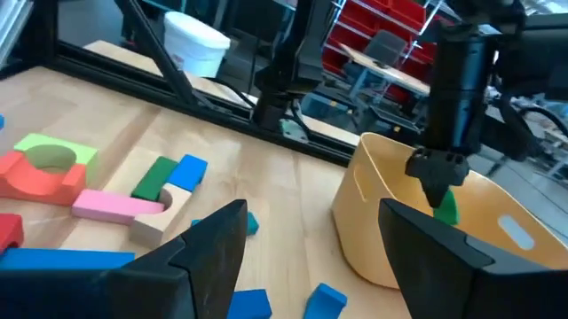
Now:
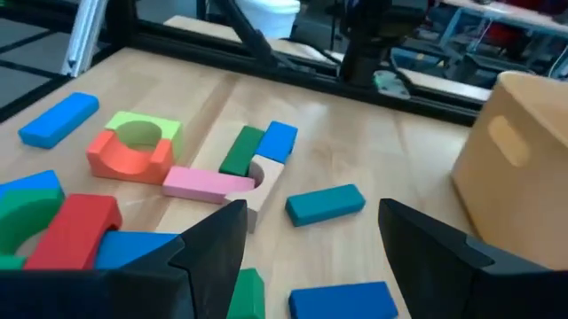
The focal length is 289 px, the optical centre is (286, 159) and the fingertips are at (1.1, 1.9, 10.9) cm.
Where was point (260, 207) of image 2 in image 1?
[165, 228]
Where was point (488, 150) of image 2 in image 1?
[352, 189]
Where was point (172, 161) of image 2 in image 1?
[84, 185]
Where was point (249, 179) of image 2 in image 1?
[159, 204]
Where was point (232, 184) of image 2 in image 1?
[141, 208]
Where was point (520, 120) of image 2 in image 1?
[368, 168]
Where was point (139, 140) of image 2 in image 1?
[51, 163]
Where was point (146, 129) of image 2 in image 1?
[60, 153]
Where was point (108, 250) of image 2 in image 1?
[9, 265]
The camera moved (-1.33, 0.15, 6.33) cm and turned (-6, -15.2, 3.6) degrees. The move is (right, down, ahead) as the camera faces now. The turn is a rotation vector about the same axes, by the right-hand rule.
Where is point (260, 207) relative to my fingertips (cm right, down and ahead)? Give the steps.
Same point in image 1: (165, 228)
Lens distortion: small
Corrected for the turn = (165, 228) rotated by (6, 15.2, -3.6) degrees = (252, 198)
Parallax in y = 198 - 207 = -9 px, too small to triangulate
Estimated depth: about 22.0 cm
Right of the camera = (x - centre x) * depth / focal length = (260 - 286) * 22.0 / 289 = -2.0 cm
Down from the camera = (y - centre y) * depth / focal length = (207 - 159) * 22.0 / 289 = 3.7 cm
Offset = (right, down, depth) - fingertips = (-2.0, 3.7, 22.0) - (1.1, 1.9, 10.9) = (-3.1, 1.8, 11.1) cm
If I closed now, would that point be between the fingertips? no
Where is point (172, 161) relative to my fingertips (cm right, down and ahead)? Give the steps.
Same point in image 1: (84, 185)
Lens distortion: small, but the point shifts too little to triangulate reliably
Estimated depth: about 26.4 cm
Right of the camera = (x - centre x) * depth / focal length = (172 - 286) * 26.4 / 289 = -10.4 cm
Down from the camera = (y - centre y) * depth / focal length = (161 - 159) * 26.4 / 289 = 0.2 cm
Offset = (right, down, depth) - fingertips = (-10.4, 0.2, 26.4) - (1.1, 1.9, 10.9) = (-11.5, -1.7, 15.5) cm
If I closed now, would that point be between the fingertips? no
